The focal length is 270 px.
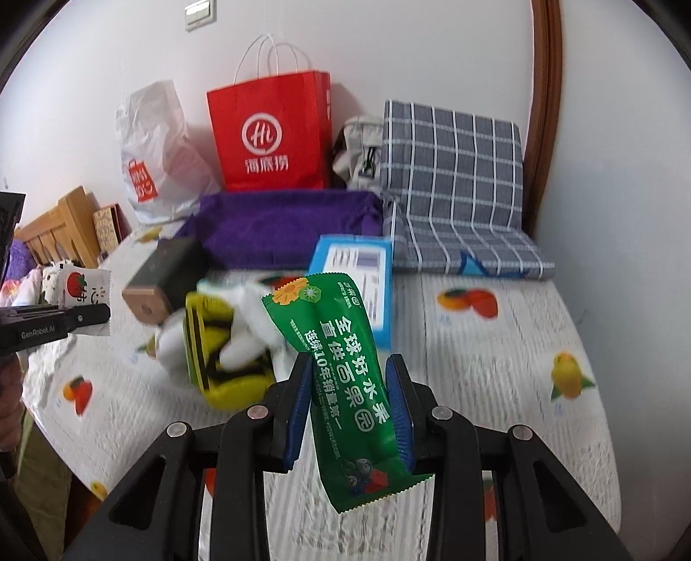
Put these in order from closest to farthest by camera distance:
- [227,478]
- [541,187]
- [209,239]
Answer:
1. [227,478]
2. [209,239]
3. [541,187]

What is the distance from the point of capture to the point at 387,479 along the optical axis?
9.0cm

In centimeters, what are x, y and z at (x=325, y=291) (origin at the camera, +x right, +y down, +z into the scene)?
(-1.0, 0.6, 14.2)

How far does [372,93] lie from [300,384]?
0.609 meters

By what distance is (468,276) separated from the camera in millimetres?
357

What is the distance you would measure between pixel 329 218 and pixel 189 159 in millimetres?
342

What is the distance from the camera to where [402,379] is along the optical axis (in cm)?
9.1

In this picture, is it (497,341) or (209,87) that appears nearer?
(497,341)

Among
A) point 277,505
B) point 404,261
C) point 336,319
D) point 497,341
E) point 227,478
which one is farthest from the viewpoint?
point 404,261

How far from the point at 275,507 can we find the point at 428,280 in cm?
31.6

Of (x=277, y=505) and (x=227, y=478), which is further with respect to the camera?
(x=277, y=505)

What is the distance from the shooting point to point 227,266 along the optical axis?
1.254 ft

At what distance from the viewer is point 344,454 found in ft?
0.315

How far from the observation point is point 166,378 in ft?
0.803

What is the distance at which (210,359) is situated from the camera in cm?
20.4

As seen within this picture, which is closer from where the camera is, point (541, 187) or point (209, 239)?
point (209, 239)

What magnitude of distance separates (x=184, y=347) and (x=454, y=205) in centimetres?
45.0

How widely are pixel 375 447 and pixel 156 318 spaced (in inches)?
12.87

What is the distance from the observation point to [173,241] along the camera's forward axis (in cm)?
34.4

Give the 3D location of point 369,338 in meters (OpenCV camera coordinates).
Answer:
(0.012, 0.027, 0.127)

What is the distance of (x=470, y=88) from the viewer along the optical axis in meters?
0.452

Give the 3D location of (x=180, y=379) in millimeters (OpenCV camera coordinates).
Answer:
(-181, 107, 245)

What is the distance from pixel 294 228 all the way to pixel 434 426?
428 mm
